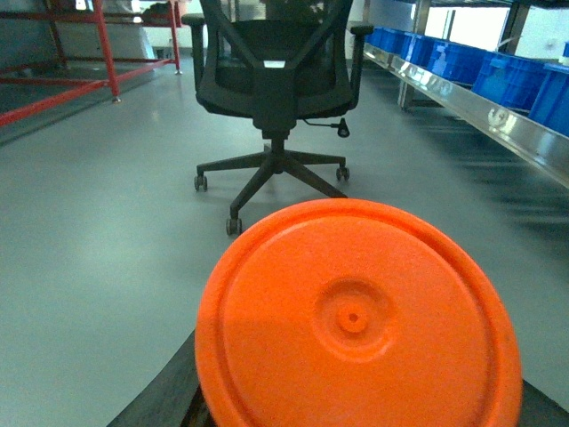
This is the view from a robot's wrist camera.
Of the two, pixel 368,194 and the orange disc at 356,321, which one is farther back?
Pixel 368,194

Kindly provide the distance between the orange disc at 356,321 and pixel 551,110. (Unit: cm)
123.1 centimeters

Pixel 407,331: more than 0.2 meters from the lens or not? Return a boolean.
False

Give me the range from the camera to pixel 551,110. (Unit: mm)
1004 millimeters

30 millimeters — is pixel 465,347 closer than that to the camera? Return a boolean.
False

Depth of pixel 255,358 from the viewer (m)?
0.064 meters

